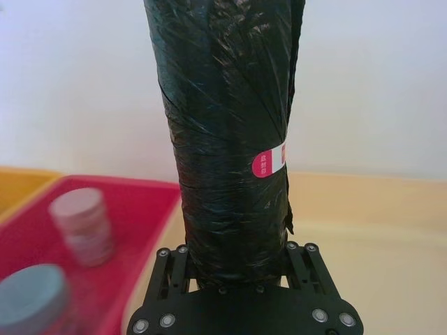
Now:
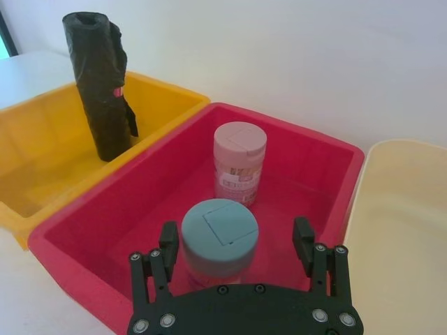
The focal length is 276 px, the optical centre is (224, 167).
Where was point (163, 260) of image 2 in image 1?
on the gripper
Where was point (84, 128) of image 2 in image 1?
out of view
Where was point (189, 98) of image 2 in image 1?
[42, 177]
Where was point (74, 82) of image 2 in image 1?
out of view
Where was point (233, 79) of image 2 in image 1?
[91, 151]
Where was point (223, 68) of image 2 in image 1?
[80, 143]
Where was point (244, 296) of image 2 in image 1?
on the gripper
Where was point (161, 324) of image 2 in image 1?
on the gripper
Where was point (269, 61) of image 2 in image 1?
[114, 131]
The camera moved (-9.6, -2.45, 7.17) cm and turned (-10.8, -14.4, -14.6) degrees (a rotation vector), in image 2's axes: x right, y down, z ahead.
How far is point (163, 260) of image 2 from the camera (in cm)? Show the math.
Same point in image 1: it moves with the camera, so can't triangulate
Depth ≈ 14.7 cm
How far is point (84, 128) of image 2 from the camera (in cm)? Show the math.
Same point in image 1: out of view, so can't triangulate
Depth ≈ 37.8 cm
